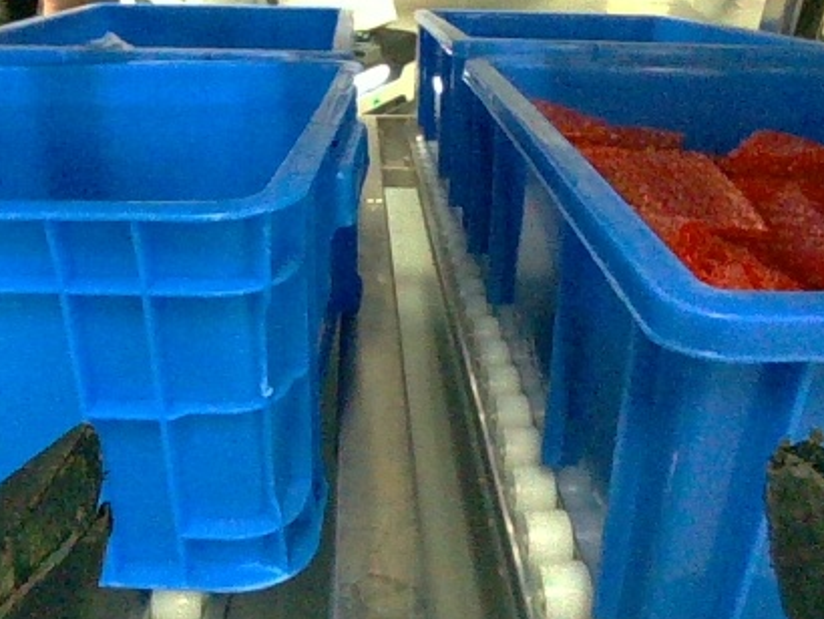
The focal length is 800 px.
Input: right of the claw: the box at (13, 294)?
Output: No.
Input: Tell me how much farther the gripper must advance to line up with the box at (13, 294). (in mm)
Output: 151 millimetres.
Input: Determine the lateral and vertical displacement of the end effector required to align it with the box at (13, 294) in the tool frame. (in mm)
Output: Left: 130 millimetres, down: 73 millimetres.
